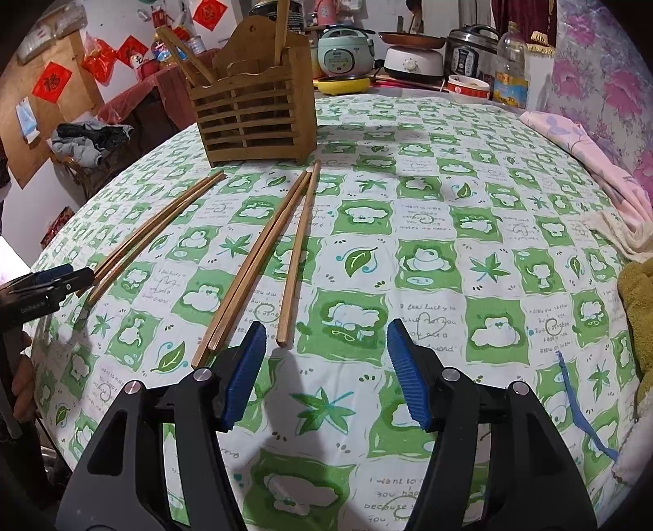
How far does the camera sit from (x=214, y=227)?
0.682 ft

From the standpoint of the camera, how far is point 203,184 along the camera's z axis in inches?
10.50

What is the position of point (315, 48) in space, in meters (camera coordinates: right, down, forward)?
(-0.044, -0.857, 0.743)

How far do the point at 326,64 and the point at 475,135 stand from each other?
73.5 centimetres

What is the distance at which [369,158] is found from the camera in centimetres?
26.8

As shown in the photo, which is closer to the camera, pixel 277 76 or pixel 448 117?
pixel 277 76

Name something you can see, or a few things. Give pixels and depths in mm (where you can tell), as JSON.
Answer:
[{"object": "blue scrap", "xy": [580, 413]}, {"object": "holder", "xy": [253, 114], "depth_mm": 244}]

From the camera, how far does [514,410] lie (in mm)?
50

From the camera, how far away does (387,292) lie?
0.146 metres

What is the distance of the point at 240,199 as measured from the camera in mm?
234

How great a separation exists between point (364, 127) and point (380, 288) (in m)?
0.297

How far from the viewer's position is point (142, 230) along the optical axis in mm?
215

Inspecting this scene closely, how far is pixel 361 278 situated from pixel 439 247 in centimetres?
6.2

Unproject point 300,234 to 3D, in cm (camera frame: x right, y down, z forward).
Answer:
(-1.9, -2.0, 18.6)

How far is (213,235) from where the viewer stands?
0.658ft

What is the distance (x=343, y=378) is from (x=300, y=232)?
11.2cm

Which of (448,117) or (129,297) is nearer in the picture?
(129,297)

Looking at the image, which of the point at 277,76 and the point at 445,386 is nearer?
the point at 445,386
